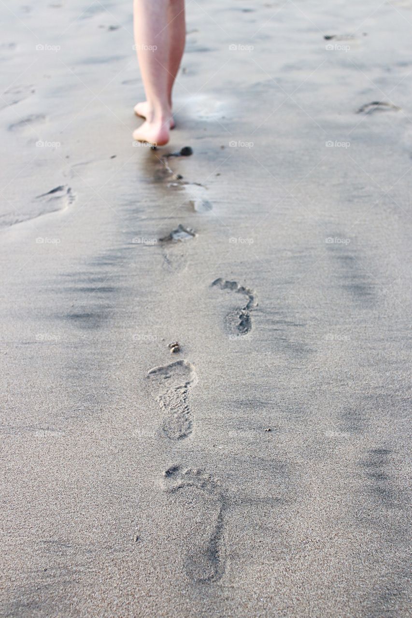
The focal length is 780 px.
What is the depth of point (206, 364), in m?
1.40
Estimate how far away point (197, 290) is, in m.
1.56
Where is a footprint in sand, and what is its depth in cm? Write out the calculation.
Pixel: (214, 526)
Opposite edges: (191, 468), (213, 580)
Size in the image = sqrt((213 - 191)^2 + (580 - 468)^2) = 114 px
True size: about 17.0 cm
Distance = focal length * true size / size in the image = 780 * 17.0 / 114 = 116.3 cm
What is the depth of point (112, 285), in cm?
157.0
